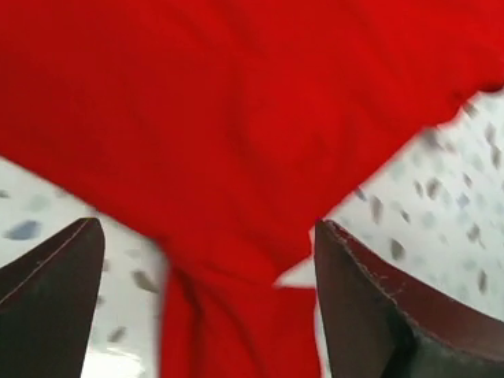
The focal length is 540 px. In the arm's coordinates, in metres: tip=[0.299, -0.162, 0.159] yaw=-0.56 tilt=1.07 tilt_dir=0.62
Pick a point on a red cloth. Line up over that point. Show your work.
Red cloth: pixel (204, 47)
Going straight down, the gripper lands at: (47, 216)
Gap right in the image ≈ 0.086 m
Gap up in the image ≈ 0.100 m
Image right, in the arm's axes = (cos(yaw), sin(yaw)) = (cos(-0.56), sin(-0.56)) = (0.847, -0.531)
Image up, in the arm's axes = (-sin(yaw), cos(yaw)) = (0.531, 0.847)
Move = gap right × image right + gap up × image up = 0.086 × (0.847, -0.531) + 0.100 × (0.531, 0.847) = (0.126, 0.039) m
New position = tip + move = (0.299, -0.162) + (0.126, 0.039) = (0.425, -0.123) m
Distance to move = √(0.126² + 0.039²) = 0.132 m
Lined up before the move (within 0.02 m)? 0.132 ≥ 0.02, so no
